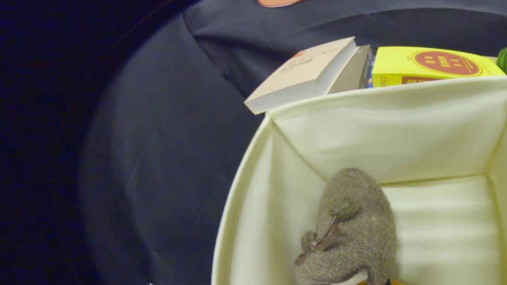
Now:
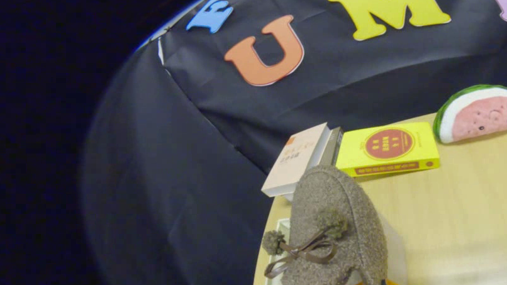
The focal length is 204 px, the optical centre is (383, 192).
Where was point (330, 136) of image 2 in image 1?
[357, 50]
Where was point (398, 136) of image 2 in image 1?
[458, 60]
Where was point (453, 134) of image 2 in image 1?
out of view
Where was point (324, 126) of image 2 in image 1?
[350, 39]
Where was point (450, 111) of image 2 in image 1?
out of view
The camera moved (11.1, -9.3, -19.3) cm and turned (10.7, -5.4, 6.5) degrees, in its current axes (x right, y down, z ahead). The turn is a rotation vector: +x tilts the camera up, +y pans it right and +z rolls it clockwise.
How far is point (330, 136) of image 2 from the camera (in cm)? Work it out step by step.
In image 1: (357, 50)
Lens distortion: too large to triangulate
Estimated depth: about 62.3 cm
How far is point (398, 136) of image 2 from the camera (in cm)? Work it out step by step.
In image 1: (458, 60)
Lens distortion: too large to triangulate
Estimated depth: about 54.6 cm
